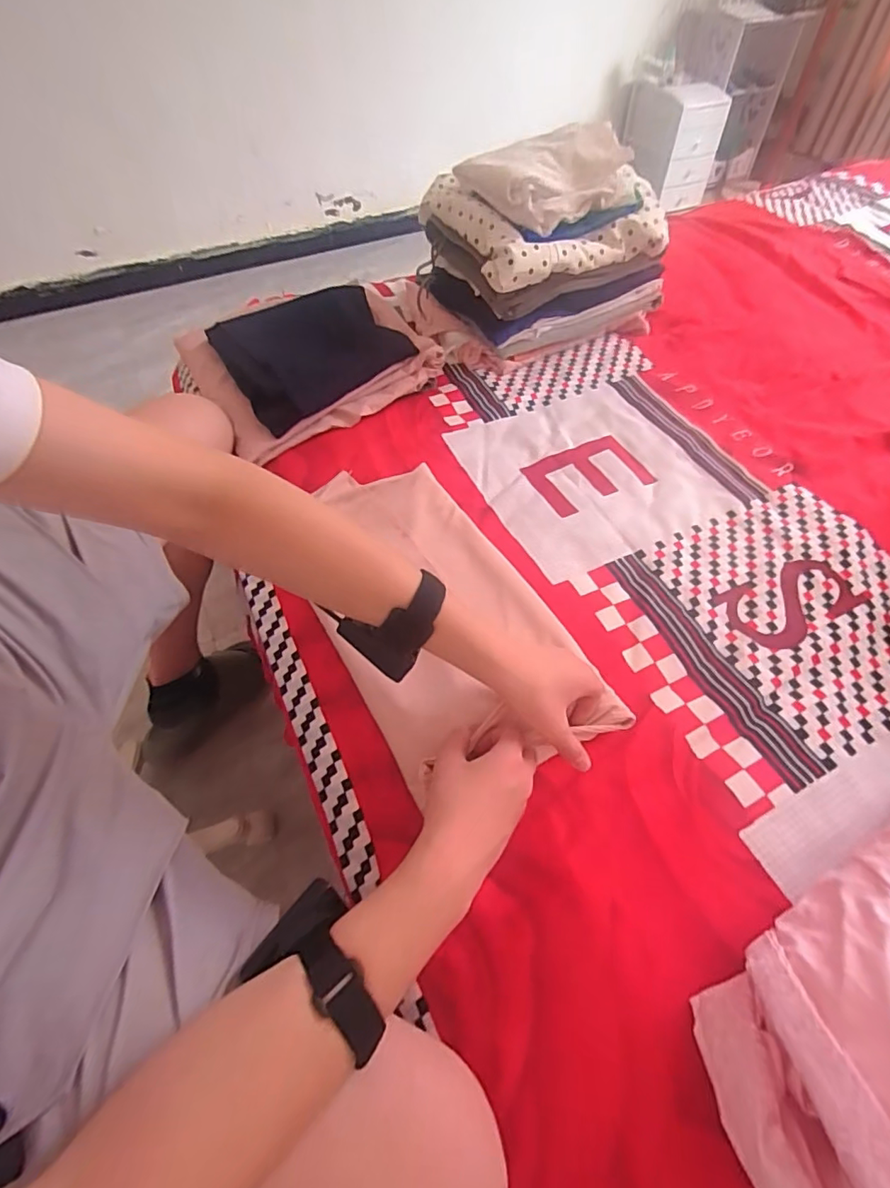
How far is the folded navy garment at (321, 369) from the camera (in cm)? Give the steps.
Endpoints: (258, 421), (404, 333)
Physical size ≈ 26.4 cm
Size in the image = √((404 - 258)² + (421 - 333)²) = 170 px
Focal length ≈ 530 px
Depth = focal length × physical size / size in the image = 530 × 26.4 / 170 = 82.3 cm
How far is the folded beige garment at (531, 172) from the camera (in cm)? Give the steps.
Endpoints: (479, 199), (629, 148)
Physical size ≈ 24.6 cm
Size in the image = √((629 - 479)² + (199 - 148)²) = 158 px
Depth = focal length × physical size / size in the image = 530 × 24.6 / 158 = 82.5 cm
